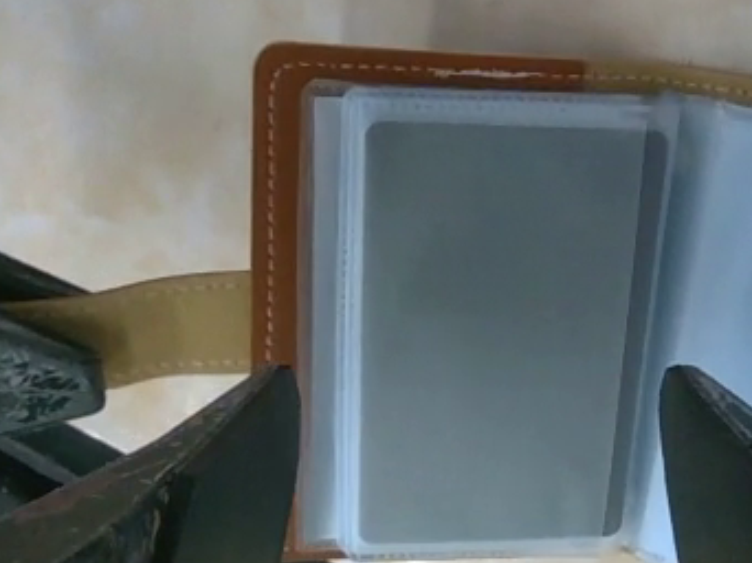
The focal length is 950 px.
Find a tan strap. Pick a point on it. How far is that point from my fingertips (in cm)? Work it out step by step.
Where the fingertips would meet: pixel (478, 384), depth ≈ 14.9 cm
Tan strap: pixel (163, 328), depth ≈ 16.9 cm
Ahead = object depth − fingertip depth = 16.9 − 14.9 = 2.0 cm
Right of the fingertips ≈ -5.7 cm
Down from the fingertips ≈ -0.7 cm
Straight-line distance = √(ahead² + right² + down²) = √(2.0² + (-5.7)² + (-0.7)²) = 6.1 cm
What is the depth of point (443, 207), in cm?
16.7
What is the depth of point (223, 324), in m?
0.173
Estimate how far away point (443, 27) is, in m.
0.197
